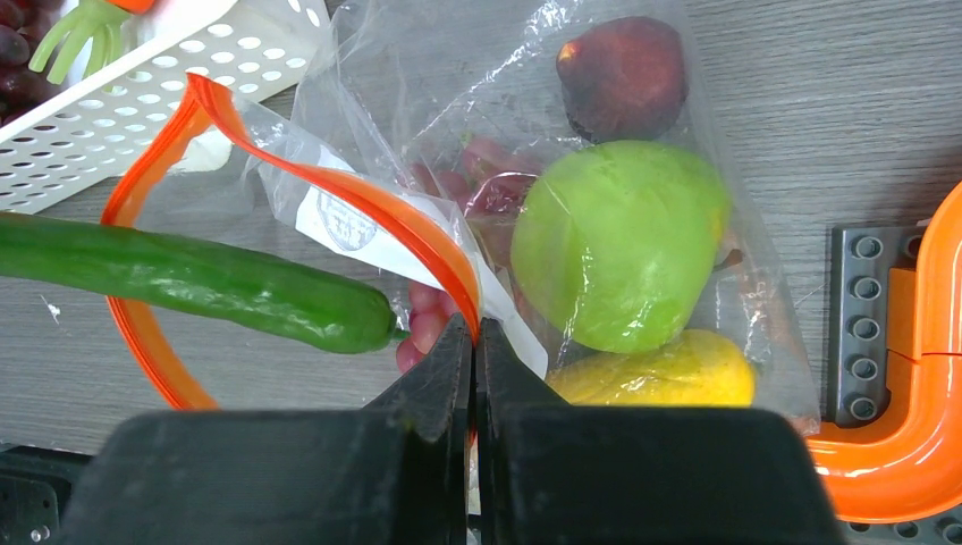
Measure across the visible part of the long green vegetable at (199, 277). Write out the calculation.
Real size ≈ 2.5 cm
Edge pixels: (192, 313), (208, 241)
Apparent size = sqrt((208 - 192)^2 + (313 - 241)^2) = 74 px
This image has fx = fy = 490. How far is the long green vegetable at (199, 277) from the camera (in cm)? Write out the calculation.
Depth = focal length * real size / apparent size = 490 * 2.5 / 74 = 16.6 cm
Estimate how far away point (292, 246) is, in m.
0.274
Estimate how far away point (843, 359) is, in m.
0.197
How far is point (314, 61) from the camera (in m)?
0.240
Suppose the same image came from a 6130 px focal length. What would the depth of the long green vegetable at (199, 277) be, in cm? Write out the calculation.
Depth = focal length * real size / apparent size = 6130 * 2.5 / 74 = 207.1 cm
